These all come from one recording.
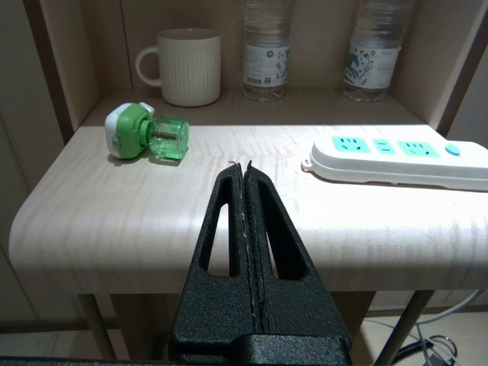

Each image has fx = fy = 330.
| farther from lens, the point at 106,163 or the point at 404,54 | point at 404,54 |
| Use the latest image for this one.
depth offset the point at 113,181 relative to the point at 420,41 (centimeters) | -14.1 |
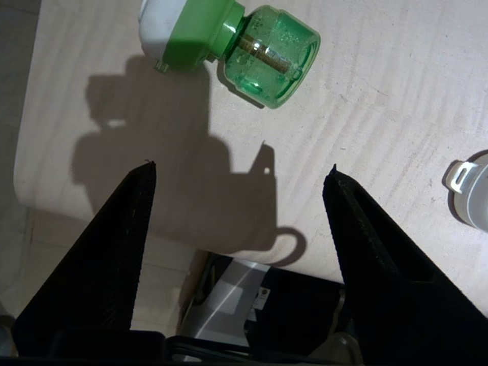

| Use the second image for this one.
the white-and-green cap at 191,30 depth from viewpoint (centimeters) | 14.4 |
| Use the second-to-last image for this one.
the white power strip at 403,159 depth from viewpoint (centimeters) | 32.6 |
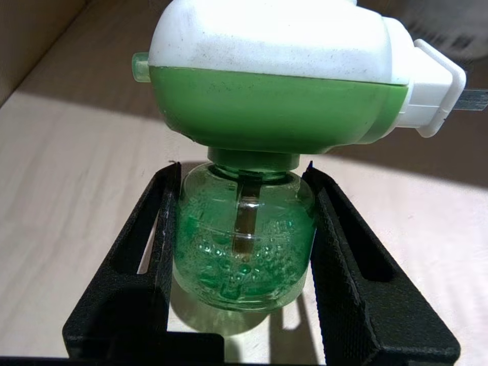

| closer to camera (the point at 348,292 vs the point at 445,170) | point at 348,292 |
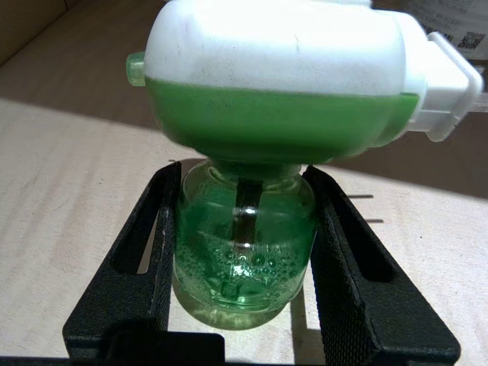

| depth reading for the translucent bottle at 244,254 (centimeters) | 10.1 |
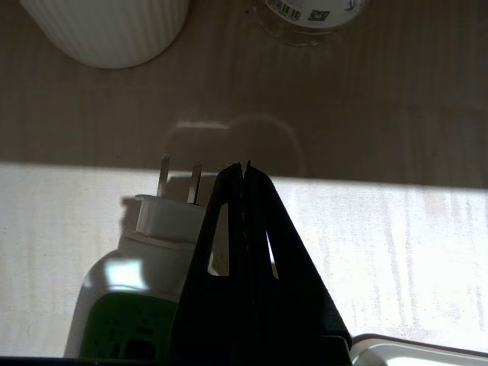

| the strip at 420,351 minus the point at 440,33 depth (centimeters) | -3.9 |
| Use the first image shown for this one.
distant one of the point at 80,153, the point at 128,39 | point at 128,39 |
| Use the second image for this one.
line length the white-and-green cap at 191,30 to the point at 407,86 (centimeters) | 14.3 |
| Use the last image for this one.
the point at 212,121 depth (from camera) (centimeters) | 19.4 |
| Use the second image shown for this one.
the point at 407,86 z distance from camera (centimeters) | 21.6 |
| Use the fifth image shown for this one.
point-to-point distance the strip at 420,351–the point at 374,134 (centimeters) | 12.2 |
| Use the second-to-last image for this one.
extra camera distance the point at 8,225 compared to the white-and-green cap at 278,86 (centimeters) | 5.3 |
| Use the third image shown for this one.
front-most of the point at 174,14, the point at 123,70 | point at 174,14 |
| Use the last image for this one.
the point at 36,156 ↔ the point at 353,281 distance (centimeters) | 19.2 |
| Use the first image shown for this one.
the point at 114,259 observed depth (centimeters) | 26.9 |
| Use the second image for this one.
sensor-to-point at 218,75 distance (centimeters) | 19.6 |
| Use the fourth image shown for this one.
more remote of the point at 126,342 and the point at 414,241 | point at 414,241 |
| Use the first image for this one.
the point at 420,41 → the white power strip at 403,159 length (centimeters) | 23.5 |
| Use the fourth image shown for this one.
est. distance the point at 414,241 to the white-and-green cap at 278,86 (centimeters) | 10.7 |
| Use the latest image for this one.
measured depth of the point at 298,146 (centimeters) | 19.8 |
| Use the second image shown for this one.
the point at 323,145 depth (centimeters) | 21.5 |
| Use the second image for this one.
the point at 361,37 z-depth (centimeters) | 20.4 |
